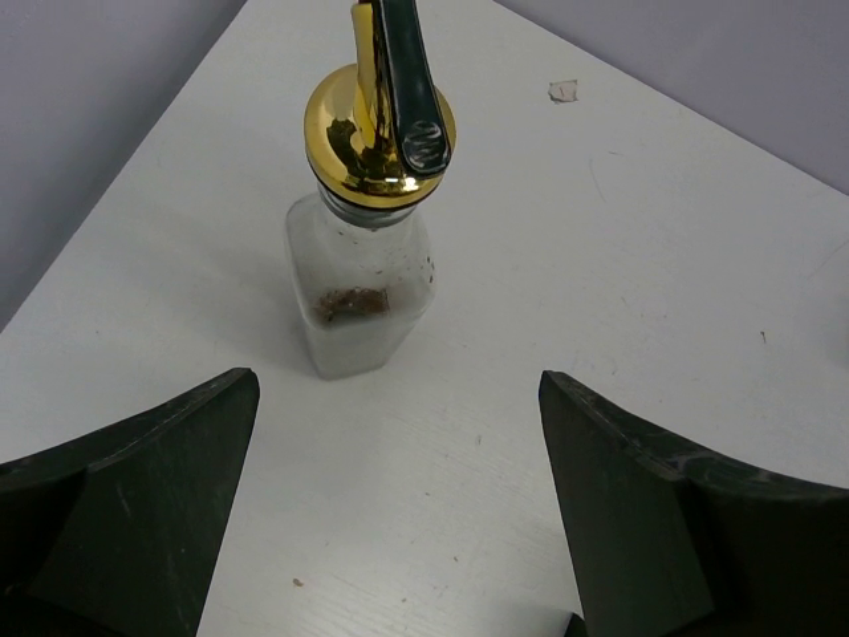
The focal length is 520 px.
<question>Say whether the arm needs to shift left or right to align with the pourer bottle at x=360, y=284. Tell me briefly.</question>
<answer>For the pourer bottle at x=360, y=284, it's left.</answer>
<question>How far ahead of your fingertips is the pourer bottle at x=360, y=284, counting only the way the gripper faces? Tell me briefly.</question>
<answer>About 1.7 inches along the axis.</answer>
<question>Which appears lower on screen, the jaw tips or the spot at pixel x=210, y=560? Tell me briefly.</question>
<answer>In the picture, the spot at pixel x=210, y=560 appears lower than the jaw tips.</answer>
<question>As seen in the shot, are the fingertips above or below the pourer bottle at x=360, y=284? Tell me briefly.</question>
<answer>The fingertips appear below the pourer bottle at x=360, y=284 in the shot.</answer>
